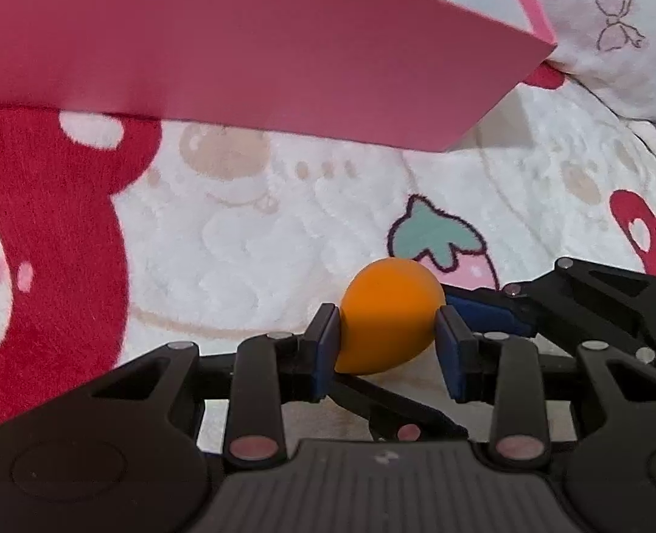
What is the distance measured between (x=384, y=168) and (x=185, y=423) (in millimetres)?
196

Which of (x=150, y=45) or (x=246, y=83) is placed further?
(x=246, y=83)

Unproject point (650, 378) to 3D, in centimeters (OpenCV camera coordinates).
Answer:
(6.2, 2.4, 7.1)

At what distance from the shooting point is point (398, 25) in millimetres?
161

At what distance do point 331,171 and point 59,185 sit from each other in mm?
138

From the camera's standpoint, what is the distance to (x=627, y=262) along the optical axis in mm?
290

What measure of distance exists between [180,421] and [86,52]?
15.7cm

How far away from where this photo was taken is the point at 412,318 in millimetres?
153

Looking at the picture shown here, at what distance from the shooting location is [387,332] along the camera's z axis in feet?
0.505

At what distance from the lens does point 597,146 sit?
1.090 ft

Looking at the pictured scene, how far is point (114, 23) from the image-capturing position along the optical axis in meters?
0.144

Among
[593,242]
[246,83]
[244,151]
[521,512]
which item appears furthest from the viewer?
[593,242]

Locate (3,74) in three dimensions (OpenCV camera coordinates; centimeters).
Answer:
(-15.3, -8.0, 15.6)

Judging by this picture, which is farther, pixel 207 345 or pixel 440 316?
pixel 207 345

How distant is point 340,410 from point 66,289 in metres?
0.125

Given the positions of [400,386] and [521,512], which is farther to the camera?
[400,386]

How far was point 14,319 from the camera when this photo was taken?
0.152 m

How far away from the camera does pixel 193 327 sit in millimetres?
182

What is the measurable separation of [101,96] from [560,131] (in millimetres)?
325

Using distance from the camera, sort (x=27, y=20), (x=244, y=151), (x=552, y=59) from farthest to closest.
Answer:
(x=552, y=59)
(x=244, y=151)
(x=27, y=20)

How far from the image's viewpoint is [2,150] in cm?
16.9

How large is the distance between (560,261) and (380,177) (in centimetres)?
10.8

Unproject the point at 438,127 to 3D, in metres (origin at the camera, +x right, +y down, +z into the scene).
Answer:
(0.061, -0.077, 0.238)
